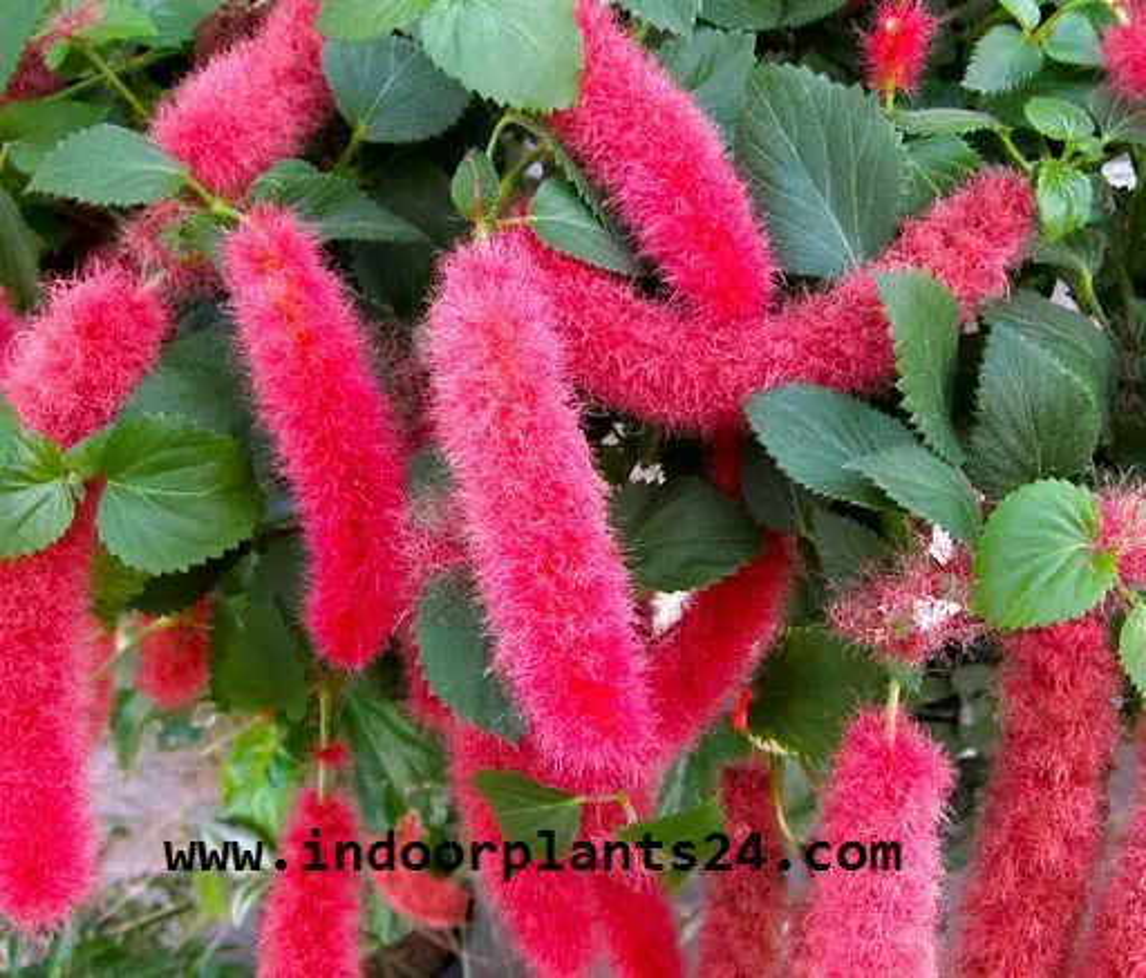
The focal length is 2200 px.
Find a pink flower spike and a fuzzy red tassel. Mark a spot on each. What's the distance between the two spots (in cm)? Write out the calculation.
Pink flower spike: at (323, 433), depth ~ 37.3 cm
Fuzzy red tassel: at (536, 515), depth ~ 34.2 cm
Difference across the image ~ 3.9 cm
Depth difference = 37.3 - 34.2 = 3.1 cm
Distance = sqrt(difference across the image**2 + depth difference**2) = sqrt(3.9**2 + 3.1**2) = 5.0 cm
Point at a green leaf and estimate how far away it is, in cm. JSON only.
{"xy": [820, 168], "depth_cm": 40.2}
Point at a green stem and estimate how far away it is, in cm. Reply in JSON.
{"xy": [113, 81], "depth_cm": 45.9}
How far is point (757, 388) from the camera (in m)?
0.376
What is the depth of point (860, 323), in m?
0.381
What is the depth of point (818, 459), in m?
0.372
